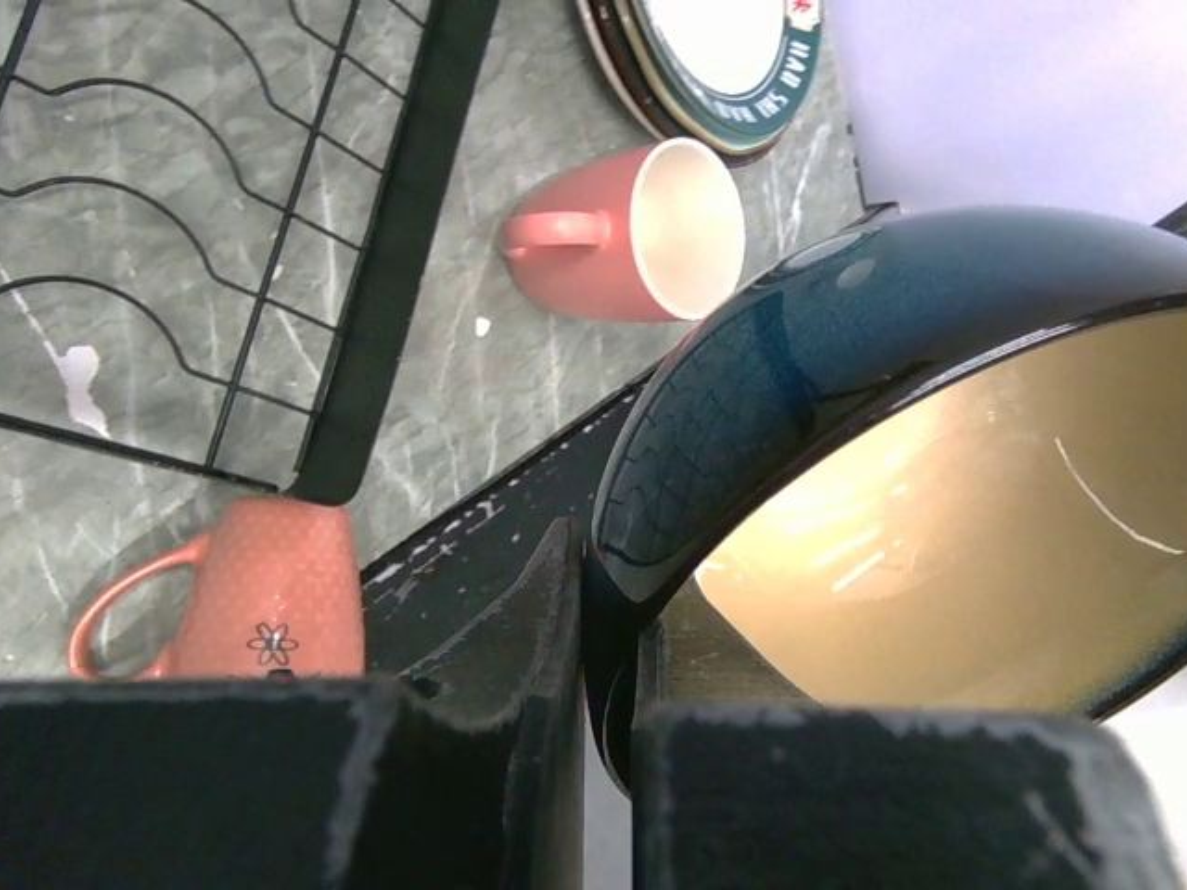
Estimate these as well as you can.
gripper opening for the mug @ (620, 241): 7.4 cm
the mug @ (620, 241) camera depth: 34.4 cm
